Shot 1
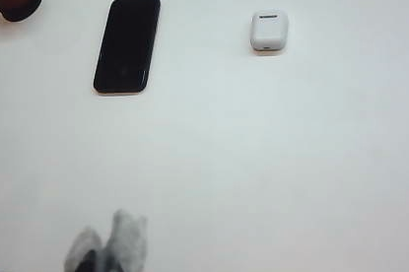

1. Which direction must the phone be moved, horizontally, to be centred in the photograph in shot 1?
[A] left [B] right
[B]
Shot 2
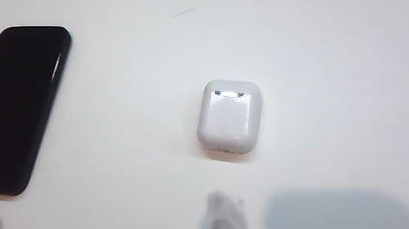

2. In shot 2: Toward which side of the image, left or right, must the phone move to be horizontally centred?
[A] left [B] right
[B]
